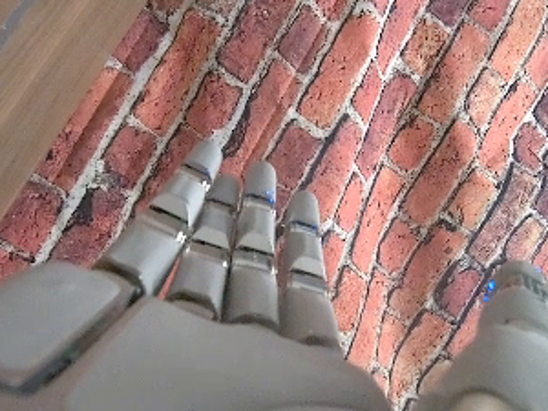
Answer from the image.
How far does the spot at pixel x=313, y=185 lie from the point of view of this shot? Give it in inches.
Approximately 24.9 in.
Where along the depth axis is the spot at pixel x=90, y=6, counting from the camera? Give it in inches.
Approximately 17.6 in.
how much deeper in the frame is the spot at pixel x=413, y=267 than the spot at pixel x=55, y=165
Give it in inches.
Approximately 5.2 in.
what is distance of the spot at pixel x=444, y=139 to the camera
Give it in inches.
Approximately 27.8 in.
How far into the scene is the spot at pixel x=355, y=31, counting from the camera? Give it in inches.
Approximately 25.5 in.
